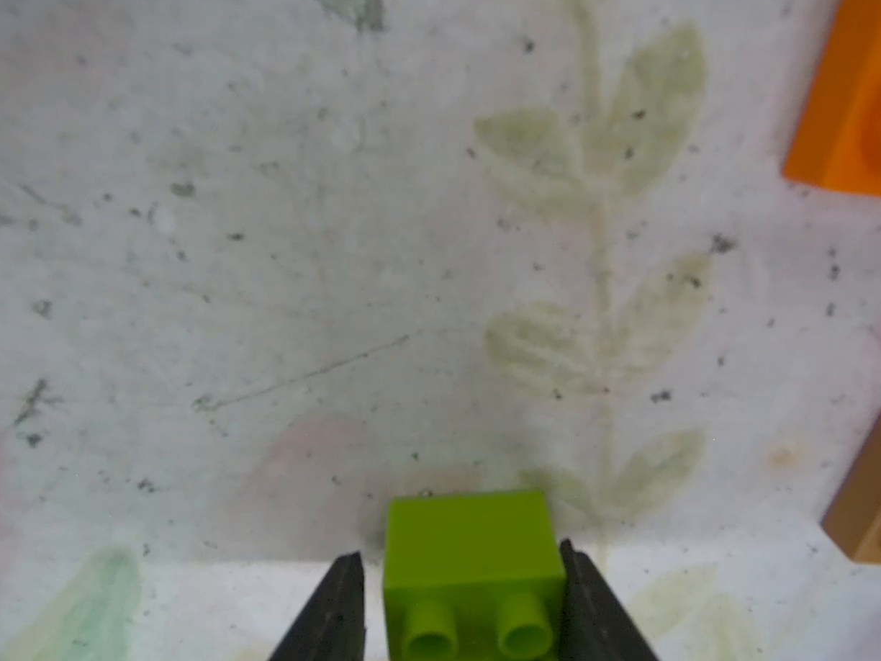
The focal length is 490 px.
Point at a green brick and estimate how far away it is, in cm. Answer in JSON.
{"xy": [473, 562], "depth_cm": 8.4}
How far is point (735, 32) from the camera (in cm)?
7.1
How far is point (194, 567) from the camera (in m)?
0.102
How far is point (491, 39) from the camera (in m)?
0.069
